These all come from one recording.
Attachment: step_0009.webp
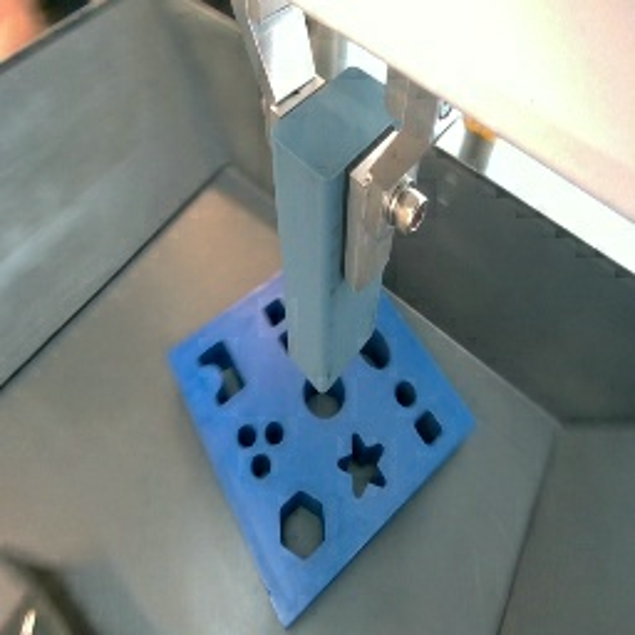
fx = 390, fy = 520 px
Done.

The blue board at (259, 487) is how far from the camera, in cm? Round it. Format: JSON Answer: {"value_cm": 35}
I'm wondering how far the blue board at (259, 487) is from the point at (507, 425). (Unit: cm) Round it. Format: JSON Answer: {"value_cm": 28}
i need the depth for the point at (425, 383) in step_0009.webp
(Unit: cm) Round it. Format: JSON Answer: {"value_cm": 40}
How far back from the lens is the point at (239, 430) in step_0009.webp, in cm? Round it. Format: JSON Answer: {"value_cm": 37}
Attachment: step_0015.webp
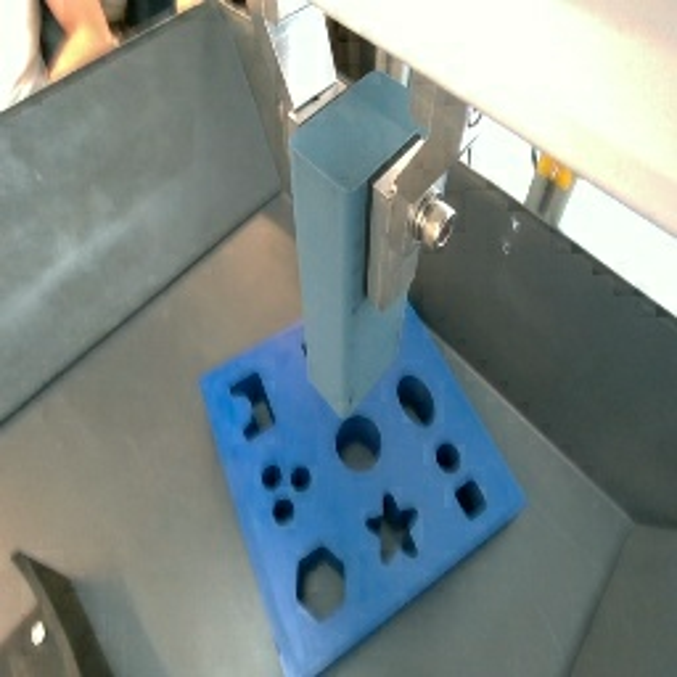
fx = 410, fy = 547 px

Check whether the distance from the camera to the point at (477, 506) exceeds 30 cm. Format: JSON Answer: {"value": true}
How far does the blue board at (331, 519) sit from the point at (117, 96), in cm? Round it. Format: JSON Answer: {"value_cm": 43}
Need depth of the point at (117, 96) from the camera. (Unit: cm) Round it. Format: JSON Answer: {"value_cm": 47}
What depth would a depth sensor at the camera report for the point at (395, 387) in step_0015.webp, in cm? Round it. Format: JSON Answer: {"value_cm": 41}
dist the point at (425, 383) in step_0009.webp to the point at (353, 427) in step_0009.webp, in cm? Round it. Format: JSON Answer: {"value_cm": 8}
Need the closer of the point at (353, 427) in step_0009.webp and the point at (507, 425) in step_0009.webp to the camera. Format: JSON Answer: {"value": "point at (353, 427) in step_0009.webp"}
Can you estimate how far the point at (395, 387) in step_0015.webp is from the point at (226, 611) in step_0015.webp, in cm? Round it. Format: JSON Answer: {"value_cm": 22}
